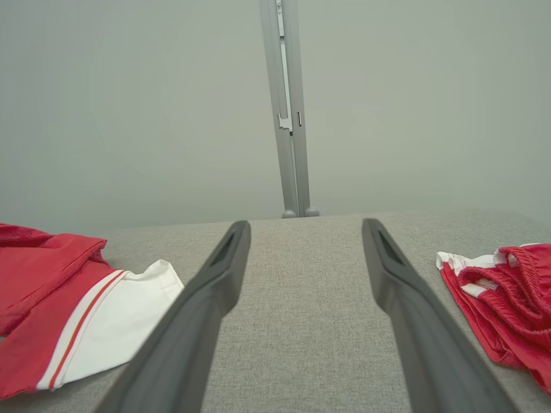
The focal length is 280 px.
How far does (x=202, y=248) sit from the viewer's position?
41.7cm

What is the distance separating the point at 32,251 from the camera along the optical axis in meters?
0.34

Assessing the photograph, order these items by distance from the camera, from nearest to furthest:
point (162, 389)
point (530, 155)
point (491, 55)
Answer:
point (162, 389) < point (491, 55) < point (530, 155)

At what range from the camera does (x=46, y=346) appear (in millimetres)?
262

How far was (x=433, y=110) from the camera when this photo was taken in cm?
65.7

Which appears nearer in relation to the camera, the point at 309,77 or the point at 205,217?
the point at 309,77

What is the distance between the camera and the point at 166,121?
2.401 feet

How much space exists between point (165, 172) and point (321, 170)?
1.396 ft

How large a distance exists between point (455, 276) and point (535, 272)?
0.07 meters

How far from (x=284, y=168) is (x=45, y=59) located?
2.101ft

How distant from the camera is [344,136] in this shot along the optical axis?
2.324 feet

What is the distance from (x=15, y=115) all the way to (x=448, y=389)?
104.8 centimetres

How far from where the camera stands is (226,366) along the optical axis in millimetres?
242

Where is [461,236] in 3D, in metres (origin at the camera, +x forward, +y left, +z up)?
(0.379, -0.263, -0.042)

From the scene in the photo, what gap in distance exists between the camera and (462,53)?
600mm

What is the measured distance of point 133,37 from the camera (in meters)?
0.66

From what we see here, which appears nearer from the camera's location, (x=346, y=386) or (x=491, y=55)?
(x=346, y=386)

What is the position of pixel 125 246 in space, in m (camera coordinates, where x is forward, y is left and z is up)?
(0.457, 0.234, -0.063)

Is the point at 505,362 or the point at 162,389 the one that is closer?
the point at 162,389

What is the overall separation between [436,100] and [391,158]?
0.17m

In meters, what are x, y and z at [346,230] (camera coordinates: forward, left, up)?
(0.425, -0.109, -0.037)

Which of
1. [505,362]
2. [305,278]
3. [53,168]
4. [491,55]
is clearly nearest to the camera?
[505,362]

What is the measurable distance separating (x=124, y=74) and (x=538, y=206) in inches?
45.23
